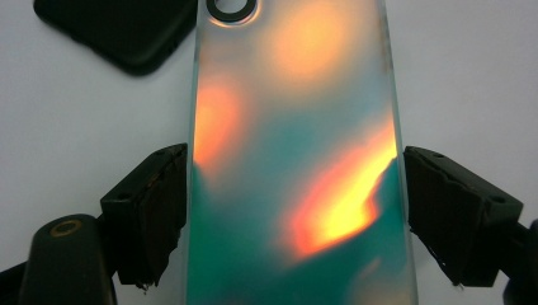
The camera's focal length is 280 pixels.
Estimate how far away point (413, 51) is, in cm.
13.4
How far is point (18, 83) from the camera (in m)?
0.134
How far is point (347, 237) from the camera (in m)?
0.079
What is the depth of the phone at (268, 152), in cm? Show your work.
Actual size ≈ 6.4 cm
Opposite edges: (193, 152), (400, 152)
Apparent size = 400 − 193 = 207 px
Distance from the camera = focal length × actual size / apparent size = 280 × 6.4 / 207 = 8.7 cm
